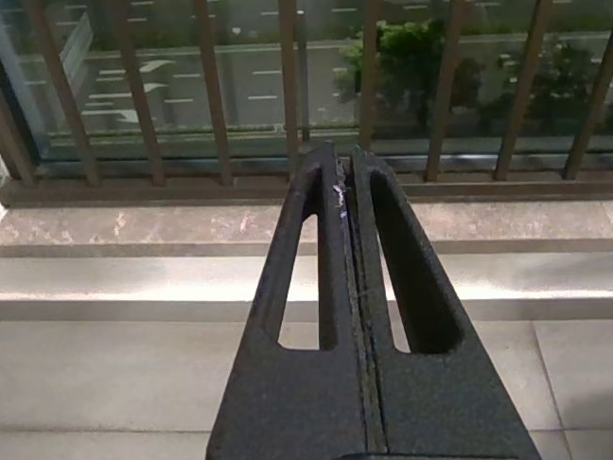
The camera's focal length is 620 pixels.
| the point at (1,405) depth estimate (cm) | 118.8 |
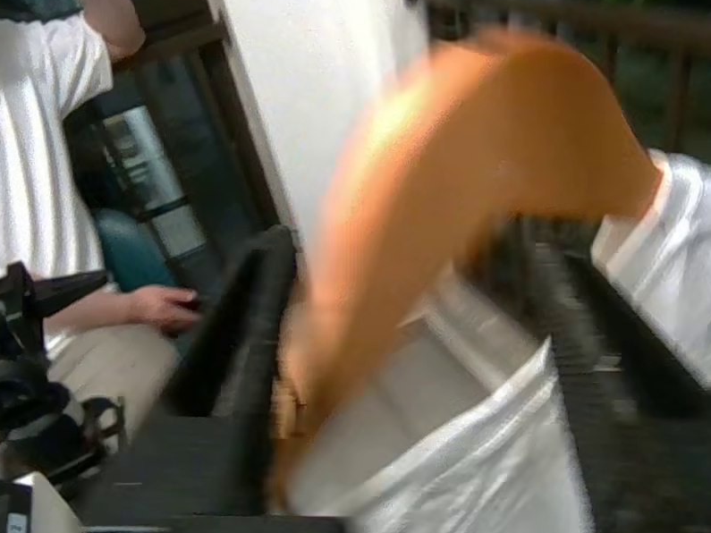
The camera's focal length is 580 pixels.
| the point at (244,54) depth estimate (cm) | 126.2 |
